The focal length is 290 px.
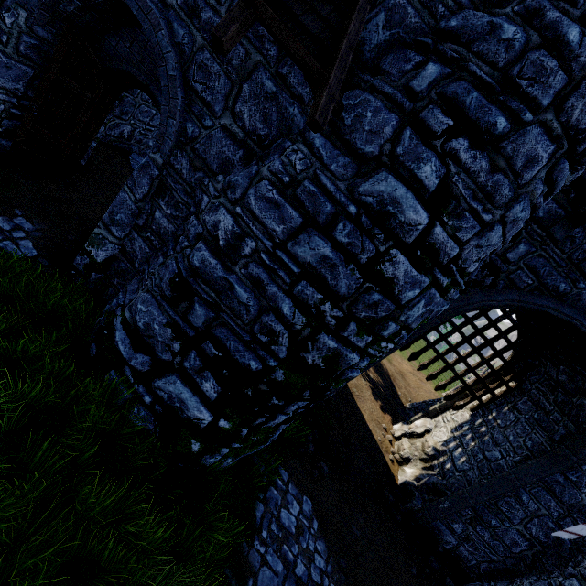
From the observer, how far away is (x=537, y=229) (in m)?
6.40

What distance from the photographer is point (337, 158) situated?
354cm

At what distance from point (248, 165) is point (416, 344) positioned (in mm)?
32508

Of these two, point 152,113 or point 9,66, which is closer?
point 9,66

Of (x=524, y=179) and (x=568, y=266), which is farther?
(x=568, y=266)

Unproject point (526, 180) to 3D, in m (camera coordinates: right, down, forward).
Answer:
(2.74, -1.32, 3.45)

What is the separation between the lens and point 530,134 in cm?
320

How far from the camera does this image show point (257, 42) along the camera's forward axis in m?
3.94

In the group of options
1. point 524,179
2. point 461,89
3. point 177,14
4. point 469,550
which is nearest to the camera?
point 461,89

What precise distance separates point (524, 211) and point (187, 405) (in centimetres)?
538

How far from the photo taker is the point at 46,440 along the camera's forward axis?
372 cm

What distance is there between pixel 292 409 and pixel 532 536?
356 inches

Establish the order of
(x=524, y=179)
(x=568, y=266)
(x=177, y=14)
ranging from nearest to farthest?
(x=524, y=179)
(x=177, y=14)
(x=568, y=266)

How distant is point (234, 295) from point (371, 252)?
1.90 m

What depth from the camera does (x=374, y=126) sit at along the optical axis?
3.43 metres

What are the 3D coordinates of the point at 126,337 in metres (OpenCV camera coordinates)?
(-2.66, 0.71, 4.70)

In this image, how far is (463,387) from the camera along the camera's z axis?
10.6 metres

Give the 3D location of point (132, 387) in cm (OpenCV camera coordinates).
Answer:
(-256, 151, 466)

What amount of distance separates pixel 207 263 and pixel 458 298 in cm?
599

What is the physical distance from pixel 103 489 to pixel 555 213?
31.0 feet

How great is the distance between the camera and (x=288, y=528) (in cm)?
549

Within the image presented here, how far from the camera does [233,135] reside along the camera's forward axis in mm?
4316

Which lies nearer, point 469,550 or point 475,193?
point 475,193
